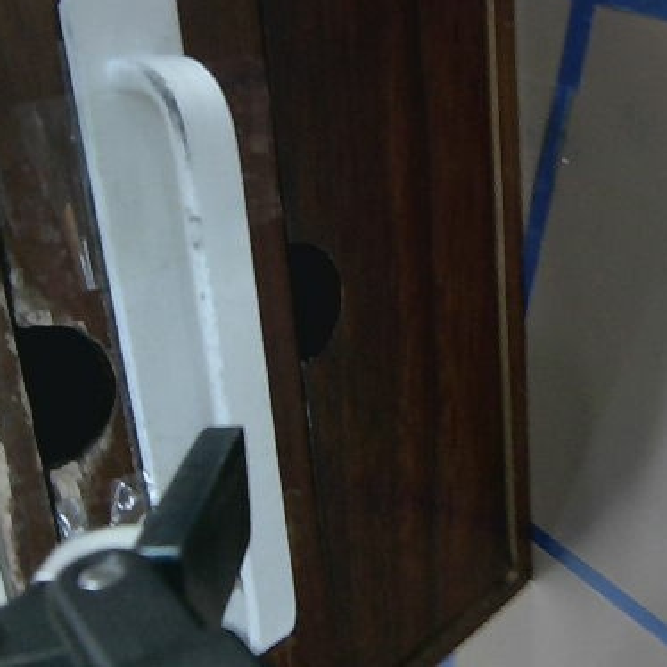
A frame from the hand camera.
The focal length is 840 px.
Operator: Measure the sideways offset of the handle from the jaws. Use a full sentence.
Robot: Measured left/right from the fingertips, the handle sits 7.8 centimetres left.
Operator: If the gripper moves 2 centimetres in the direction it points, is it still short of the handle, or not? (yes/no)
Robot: Yes.
